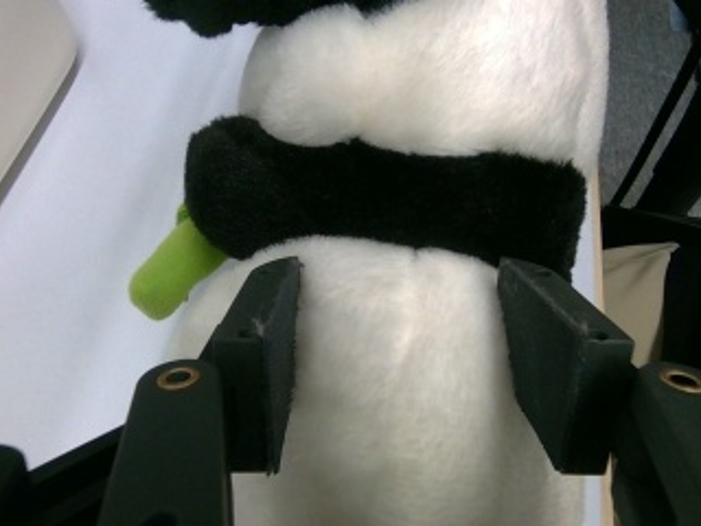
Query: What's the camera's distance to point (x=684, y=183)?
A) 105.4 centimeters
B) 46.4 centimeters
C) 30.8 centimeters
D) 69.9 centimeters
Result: B) 46.4 centimeters
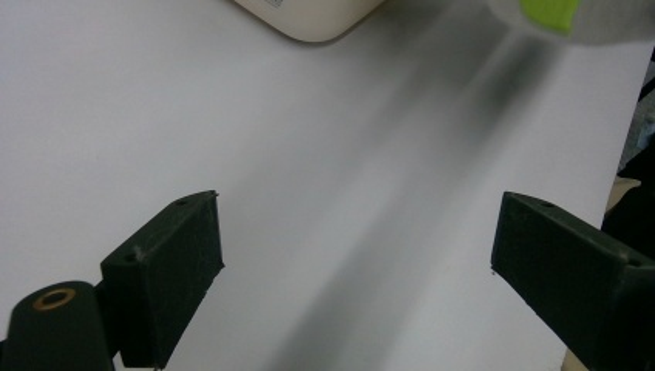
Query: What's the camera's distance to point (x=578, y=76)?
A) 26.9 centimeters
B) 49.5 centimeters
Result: A) 26.9 centimeters
